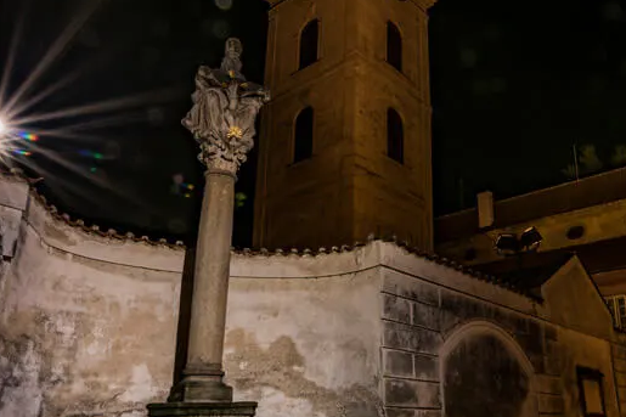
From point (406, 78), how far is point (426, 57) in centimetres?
195

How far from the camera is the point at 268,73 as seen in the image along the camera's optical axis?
19859 millimetres

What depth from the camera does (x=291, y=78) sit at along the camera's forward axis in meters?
18.7

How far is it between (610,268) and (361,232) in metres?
15.8

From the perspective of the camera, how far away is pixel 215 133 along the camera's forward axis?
8.06 m

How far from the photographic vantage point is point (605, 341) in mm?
12276

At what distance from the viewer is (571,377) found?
10.7 meters

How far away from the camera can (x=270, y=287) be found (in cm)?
850

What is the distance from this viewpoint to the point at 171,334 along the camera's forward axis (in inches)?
331

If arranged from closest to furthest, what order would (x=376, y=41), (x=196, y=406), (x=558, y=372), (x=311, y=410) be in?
1. (x=196, y=406)
2. (x=311, y=410)
3. (x=558, y=372)
4. (x=376, y=41)

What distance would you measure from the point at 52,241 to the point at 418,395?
517 centimetres

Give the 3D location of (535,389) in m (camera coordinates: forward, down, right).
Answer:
(9.59, 3.29, 4.06)

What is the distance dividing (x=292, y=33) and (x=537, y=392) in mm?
14310

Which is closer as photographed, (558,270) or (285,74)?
(558,270)

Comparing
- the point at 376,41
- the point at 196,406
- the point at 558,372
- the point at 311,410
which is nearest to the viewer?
the point at 196,406

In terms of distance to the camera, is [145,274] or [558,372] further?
[558,372]

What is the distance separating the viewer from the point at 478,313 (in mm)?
8945

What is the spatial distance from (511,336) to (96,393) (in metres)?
6.48

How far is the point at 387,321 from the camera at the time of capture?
7462 millimetres

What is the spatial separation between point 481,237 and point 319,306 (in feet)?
86.8

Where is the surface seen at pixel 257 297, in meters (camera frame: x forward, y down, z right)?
(8.46, 1.30, -0.75)

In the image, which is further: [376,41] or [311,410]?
[376,41]

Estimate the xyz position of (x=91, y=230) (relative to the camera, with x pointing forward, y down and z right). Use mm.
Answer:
(8190, 299, -2891)
